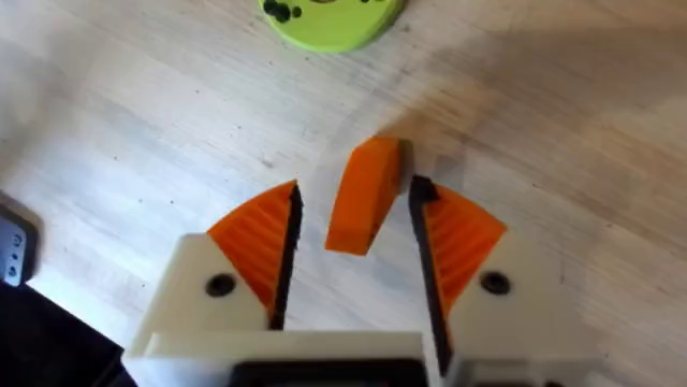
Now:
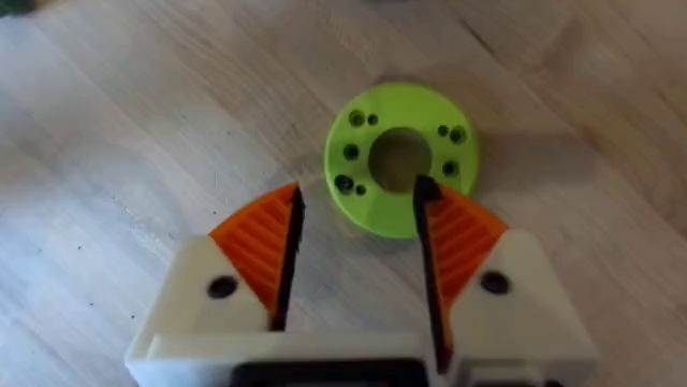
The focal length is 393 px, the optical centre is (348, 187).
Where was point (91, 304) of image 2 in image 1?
[142, 202]
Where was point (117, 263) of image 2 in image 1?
[146, 163]
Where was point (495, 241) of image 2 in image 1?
on the gripper
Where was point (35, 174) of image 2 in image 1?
[66, 110]
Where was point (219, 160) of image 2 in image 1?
[183, 42]
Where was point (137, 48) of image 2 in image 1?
out of view
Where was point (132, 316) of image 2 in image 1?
[172, 203]
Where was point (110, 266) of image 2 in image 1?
[142, 166]
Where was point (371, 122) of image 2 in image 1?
out of view
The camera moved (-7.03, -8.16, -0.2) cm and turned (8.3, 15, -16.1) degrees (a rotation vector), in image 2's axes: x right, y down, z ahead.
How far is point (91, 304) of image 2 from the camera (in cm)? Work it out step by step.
In image 1: (142, 202)
Lens distortion: small
Without the rotation = (142, 202) rotated by (-8.3, -15, 16.1) degrees = (-18, 181)
Disparity in y = 181 - 304 = -123 px
Pixels from centre = 181 - 187 = -6 px
Depth = (focal length * move down - pixels from centre * move ahead) / disparity = (393 * (-8.16) - (-6) * (-0.2)) / (-123) = (-3206.88 - 1.2) / (-123) = -3208.08 / (-123) = 26.1 cm
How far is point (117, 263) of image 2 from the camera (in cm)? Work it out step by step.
In image 1: (146, 163)
Lens distortion: small
Without the rotation = (146, 163) rotated by (-8.3, -15, 16.1) degrees = (6, 139)
Disparity in y = 139 - 263 = -124 px
Pixels from centre = 139 - 187 = -48 px
Depth = (focal length * move down - pixels from centre * move ahead) / disparity = (393 * (-8.16) - (-48) * (-0.2)) / (-124) = (-3206.88 - 9.6) / (-124) = -3216.48 / (-124) = 25.9 cm
